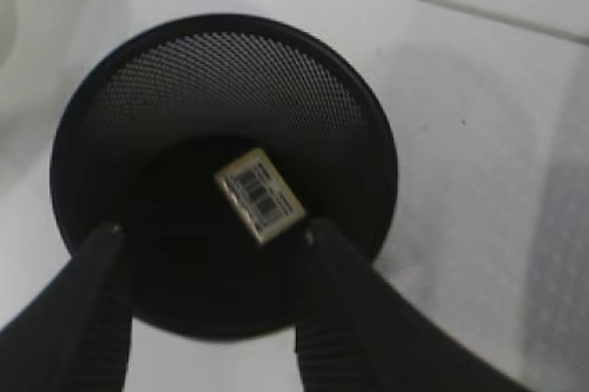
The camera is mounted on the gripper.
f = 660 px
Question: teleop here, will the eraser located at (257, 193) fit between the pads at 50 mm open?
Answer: yes

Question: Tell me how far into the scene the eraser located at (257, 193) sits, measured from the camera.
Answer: 245 mm

